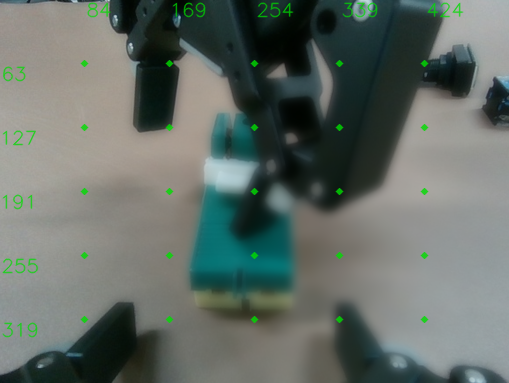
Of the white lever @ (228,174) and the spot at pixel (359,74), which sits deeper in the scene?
The white lever @ (228,174).
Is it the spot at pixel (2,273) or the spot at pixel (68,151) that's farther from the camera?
The spot at pixel (68,151).
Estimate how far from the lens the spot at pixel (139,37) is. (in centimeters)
15.4 centimetres.
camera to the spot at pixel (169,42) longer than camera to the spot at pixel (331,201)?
Yes.
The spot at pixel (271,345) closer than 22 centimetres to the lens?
Yes.
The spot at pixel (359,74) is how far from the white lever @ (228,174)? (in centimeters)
7.9 centimetres.
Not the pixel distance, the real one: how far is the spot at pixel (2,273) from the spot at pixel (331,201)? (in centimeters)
17.3 centimetres.
